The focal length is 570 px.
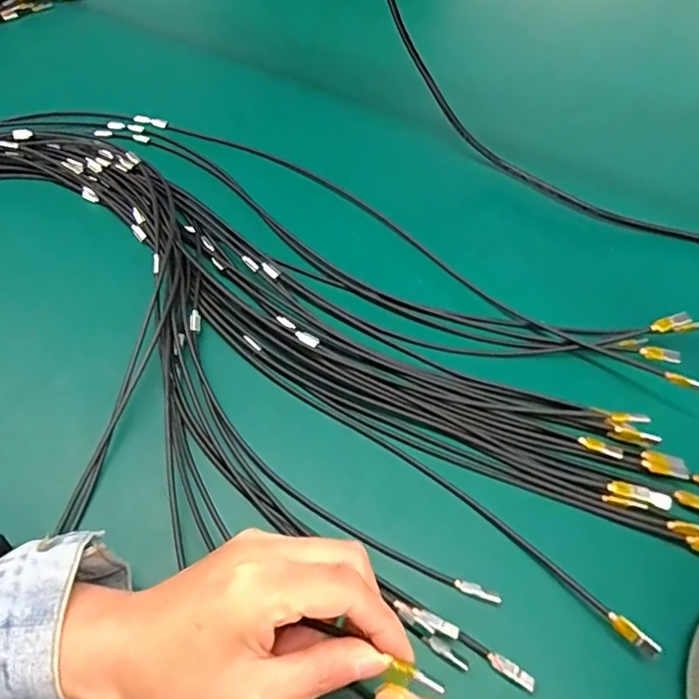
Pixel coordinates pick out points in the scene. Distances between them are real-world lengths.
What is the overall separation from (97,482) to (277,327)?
158mm

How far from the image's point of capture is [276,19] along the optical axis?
2.871ft

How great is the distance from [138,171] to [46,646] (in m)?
0.373

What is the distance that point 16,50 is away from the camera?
0.632m

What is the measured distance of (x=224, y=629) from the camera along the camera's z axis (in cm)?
22.4

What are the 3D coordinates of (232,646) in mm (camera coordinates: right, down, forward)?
(-47, 113, 227)

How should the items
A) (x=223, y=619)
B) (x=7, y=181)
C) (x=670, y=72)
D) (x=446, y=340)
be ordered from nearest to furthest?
(x=223, y=619) → (x=446, y=340) → (x=7, y=181) → (x=670, y=72)

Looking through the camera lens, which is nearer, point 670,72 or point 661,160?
point 661,160

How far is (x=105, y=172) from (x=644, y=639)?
0.494 meters

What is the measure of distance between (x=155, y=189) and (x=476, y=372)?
29.4 cm

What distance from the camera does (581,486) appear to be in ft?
1.242

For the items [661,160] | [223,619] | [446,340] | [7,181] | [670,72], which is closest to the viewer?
[223,619]

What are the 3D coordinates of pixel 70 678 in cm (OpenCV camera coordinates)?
(-11.5, 13.3, 23.4)

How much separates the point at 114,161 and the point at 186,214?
0.089 metres

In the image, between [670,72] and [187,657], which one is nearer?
[187,657]

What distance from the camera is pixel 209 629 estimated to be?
0.224 meters

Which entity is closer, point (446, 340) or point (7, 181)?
point (446, 340)

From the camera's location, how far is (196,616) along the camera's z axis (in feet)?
0.741

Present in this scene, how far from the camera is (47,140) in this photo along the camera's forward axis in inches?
18.74

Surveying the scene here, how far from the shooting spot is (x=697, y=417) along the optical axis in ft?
1.350

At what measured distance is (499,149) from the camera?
55.6 centimetres

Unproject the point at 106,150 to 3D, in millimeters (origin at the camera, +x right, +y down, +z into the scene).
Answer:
(-220, -180, 474)

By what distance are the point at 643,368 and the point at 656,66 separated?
406 mm
